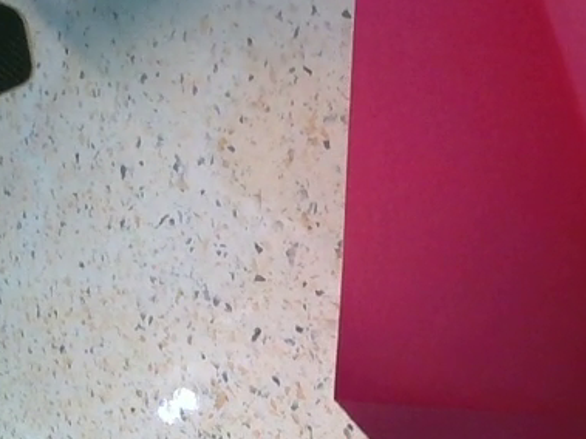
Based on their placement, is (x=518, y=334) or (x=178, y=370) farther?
(x=178, y=370)

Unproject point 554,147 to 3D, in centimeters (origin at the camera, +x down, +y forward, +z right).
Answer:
(-1.2, 9.7, 4.3)

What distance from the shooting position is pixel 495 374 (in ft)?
0.313

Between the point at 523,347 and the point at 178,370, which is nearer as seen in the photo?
the point at 523,347

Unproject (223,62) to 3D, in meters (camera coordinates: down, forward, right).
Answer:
(-0.040, 0.163, -0.017)

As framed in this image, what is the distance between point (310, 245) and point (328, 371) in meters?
0.030

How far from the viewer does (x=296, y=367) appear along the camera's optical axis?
145 millimetres

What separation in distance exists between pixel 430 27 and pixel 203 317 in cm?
9.8

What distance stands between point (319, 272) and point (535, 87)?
0.063 meters

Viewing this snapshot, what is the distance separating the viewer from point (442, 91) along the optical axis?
107 millimetres

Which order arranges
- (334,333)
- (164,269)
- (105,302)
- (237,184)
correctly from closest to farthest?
(334,333) < (237,184) < (164,269) < (105,302)

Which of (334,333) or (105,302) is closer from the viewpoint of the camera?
(334,333)

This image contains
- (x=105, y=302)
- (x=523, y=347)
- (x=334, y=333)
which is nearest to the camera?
(x=523, y=347)

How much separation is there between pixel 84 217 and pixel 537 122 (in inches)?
6.25

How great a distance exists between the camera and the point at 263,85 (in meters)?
0.152

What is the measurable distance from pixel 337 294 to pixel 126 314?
0.087 metres

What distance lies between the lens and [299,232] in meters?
0.144

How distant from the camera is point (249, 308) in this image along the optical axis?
15.6 centimetres

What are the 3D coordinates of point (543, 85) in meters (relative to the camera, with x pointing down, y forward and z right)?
(-0.022, 0.098, 0.041)

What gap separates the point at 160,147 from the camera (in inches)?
7.17

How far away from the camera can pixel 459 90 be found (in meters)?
0.105

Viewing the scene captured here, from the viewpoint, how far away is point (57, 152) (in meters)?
0.224

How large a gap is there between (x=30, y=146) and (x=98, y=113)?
0.048m
